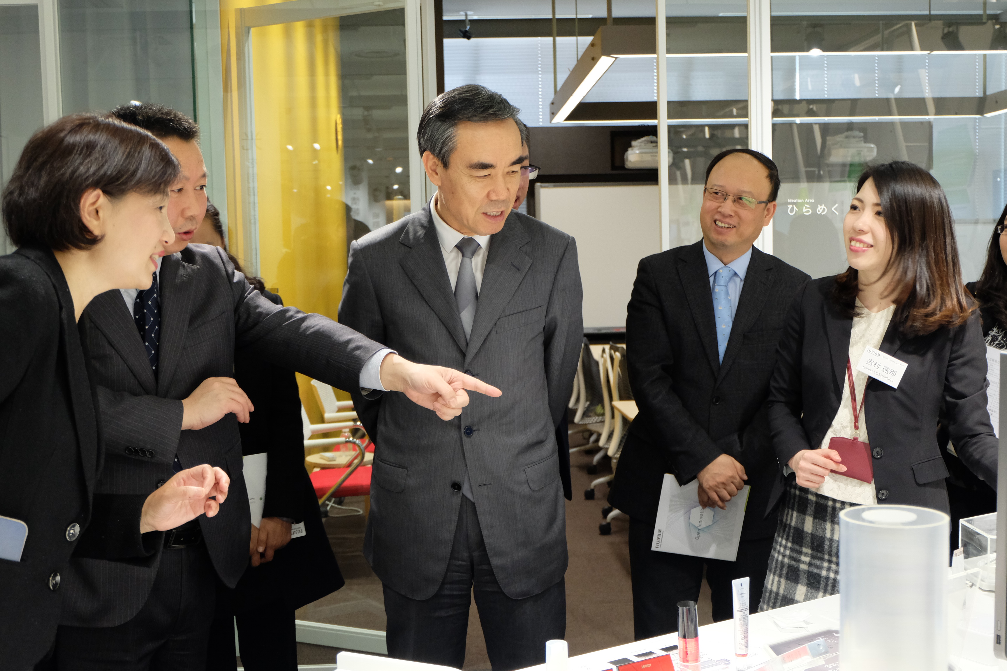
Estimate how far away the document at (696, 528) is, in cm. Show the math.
Opposite edges: (657, 512), (742, 524)
True span: about 20.0 cm
Span in pixels = sqrt((742 - 657)^2 + (524 - 512)^2) = 86 px
Focal length: about 1170 px
Distance from the camera = focal length * true span / span in pixels = 1170 * 20.0 / 86 = 272.1 cm
